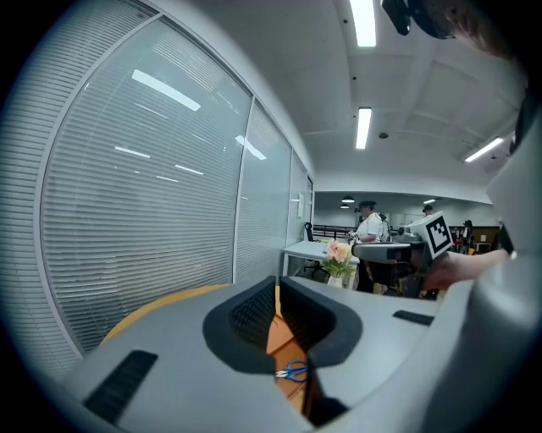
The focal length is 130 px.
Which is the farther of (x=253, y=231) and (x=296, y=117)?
(x=296, y=117)

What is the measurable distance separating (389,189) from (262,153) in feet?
12.645

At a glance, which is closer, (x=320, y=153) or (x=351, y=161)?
(x=351, y=161)

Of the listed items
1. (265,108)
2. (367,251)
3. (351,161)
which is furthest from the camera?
(351,161)

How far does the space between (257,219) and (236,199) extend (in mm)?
330

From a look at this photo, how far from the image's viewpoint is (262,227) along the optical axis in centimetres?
132.0

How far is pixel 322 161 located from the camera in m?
3.816

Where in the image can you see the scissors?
(294, 371)

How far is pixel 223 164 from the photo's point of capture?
83.7 centimetres

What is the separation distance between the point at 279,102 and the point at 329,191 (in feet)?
9.513

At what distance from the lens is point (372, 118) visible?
6.479 feet

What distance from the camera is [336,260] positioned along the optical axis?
44.1 centimetres

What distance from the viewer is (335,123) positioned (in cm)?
249.4

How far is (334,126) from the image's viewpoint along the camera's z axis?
2.606 meters

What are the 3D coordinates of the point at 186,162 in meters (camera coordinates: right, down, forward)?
(-0.474, -0.295, 0.603)

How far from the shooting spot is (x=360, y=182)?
3294 mm

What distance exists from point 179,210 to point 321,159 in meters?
4.247

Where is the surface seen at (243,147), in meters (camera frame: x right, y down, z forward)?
(-0.241, -0.574, 0.986)
